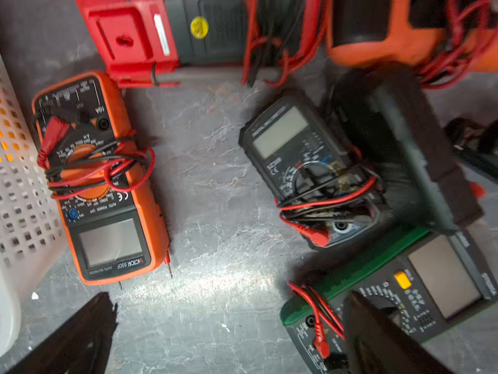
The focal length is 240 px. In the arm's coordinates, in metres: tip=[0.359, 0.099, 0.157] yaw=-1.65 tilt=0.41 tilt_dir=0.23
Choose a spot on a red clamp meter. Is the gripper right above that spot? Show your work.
Red clamp meter: at (182, 26)
Going straight down, the gripper lands at: (243, 214)
Error right in the picture ≈ -0.041 m
Error up in the picture ≈ 0.138 m
Picture right, in the arm's axes = (cos(yaw), sin(yaw)) = (cos(-1.65), sin(-1.65)) = (-0.079, -0.997)
Picture up, in the arm's axes = (-sin(yaw), cos(yaw)) = (0.997, -0.079)
Move = error right × picture right + error up × picture up = -0.041 × (-0.079, -0.997) + 0.138 × (0.997, -0.079) = (0.141, 0.030) m
Goal = tip + move = (0.359, 0.099) + (0.141, 0.030) = (0.500, 0.129) m
Length of the move = √(0.141² + 0.030²) = 0.144 m
Lined up (within 0.02 m)? 0.144 ≥ 0.02, so no
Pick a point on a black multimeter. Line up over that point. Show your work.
Black multimeter: at (302, 161)
Going straight down, the gripper lands at: (243, 214)
Error right in the picture ≈ 0.047 m
Error up in the picture ≈ 0.051 m
Picture right, in the arm's axes = (cos(yaw), sin(yaw)) = (cos(-1.65), sin(-1.65)) = (-0.079, -0.997)
Picture up, in the arm's axes = (-sin(yaw), cos(yaw)) = (0.997, -0.079)
Move = error right × picture right + error up × picture up = 0.047 × (-0.079, -0.997) + 0.051 × (0.997, -0.079) = (0.047, -0.051) m
Goal = tip + move = (0.359, 0.099) + (0.047, -0.051) = (0.406, 0.048) m
Length of the move = √(0.047² + (-0.051)²) = 0.069 m
Lined up to begin with (within 0.02 m)? 0.069 ≥ 0.02, so no
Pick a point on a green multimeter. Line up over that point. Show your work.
Green multimeter: at (437, 276)
Going straight down, the gripper lands at: (243, 214)
Error right in the picture ≈ 0.162 m
Error up in the picture ≈ -0.036 m
Picture right, in the arm's axes = (cos(yaw), sin(yaw)) = (cos(-1.65), sin(-1.65)) = (-0.079, -0.997)
Picture up, in the arm's axes = (-sin(yaw), cos(yaw)) = (0.997, -0.079)
Move = error right × picture right + error up × picture up = 0.162 × (-0.079, -0.997) + (-0.036) × (0.997, -0.079) = (-0.049, -0.159) m
Goal = tip + move = (0.359, 0.099) + (-0.049, -0.159) = (0.310, -0.060) m
Length of the move = √((-0.049)² + (-0.159)²) = 0.166 m
Lined up to begin with (within 0.02 m)? 0.166 ≥ 0.02, so no
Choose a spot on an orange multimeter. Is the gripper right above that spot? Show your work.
Orange multimeter: at (105, 183)
Going straight down, the gripper lands at: (243, 214)
Error right in the picture ≈ -0.113 m
Error up in the picture ≈ 0.032 m
Picture right, in the arm's axes = (cos(yaw), sin(yaw)) = (cos(-1.65), sin(-1.65)) = (-0.079, -0.997)
Picture up, in the arm's axes = (-sin(yaw), cos(yaw)) = (0.997, -0.079)
Move = error right × picture right + error up × picture up = -0.113 × (-0.079, -0.997) + 0.032 × (0.997, -0.079) = (0.041, 0.110) m
Goal = tip + move = (0.359, 0.099) + (0.041, 0.110) = (0.400, 0.209) m
Length of the move = √(0.041² + 0.110²) = 0.117 m
Lined up (within 0.02 m)? 0.117 ≥ 0.02, so no
